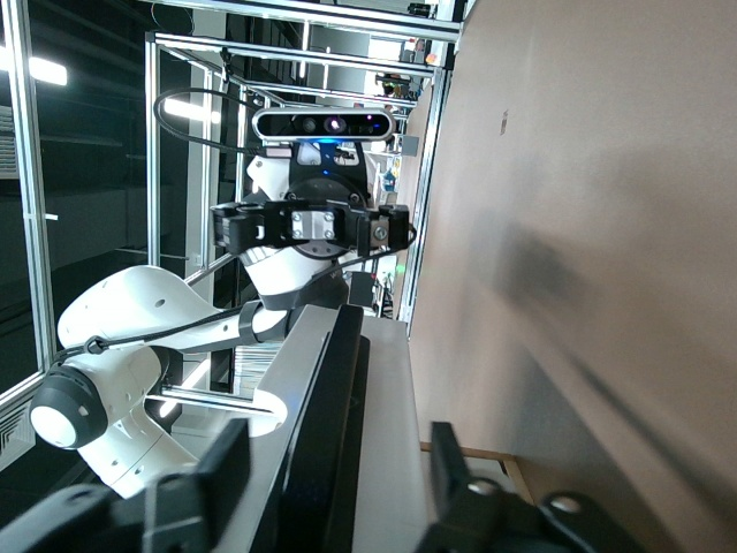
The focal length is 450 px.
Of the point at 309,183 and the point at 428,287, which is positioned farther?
the point at 428,287

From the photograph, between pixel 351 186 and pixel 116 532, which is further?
pixel 351 186

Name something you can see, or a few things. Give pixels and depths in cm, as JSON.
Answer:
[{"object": "bar", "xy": [327, 438], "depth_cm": 16.3}]

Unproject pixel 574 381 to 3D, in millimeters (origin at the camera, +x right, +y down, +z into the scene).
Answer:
(136, 70, 298)

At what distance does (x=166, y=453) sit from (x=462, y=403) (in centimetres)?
44.0

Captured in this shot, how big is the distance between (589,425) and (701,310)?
0.11 metres

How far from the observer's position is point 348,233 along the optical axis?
312 millimetres

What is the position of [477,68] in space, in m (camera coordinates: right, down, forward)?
(0.193, -0.382, 0.807)

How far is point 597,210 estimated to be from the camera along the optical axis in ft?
0.98

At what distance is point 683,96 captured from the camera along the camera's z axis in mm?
223

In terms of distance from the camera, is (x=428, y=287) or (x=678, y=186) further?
(x=428, y=287)

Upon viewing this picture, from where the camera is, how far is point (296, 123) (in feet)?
1.09

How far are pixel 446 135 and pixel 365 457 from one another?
3.529 ft

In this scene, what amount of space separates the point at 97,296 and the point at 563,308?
0.54 metres

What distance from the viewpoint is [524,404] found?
0.38 metres

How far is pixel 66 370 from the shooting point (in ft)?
1.71

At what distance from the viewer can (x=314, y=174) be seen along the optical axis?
0.34 meters

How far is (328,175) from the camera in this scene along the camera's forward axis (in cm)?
34.1
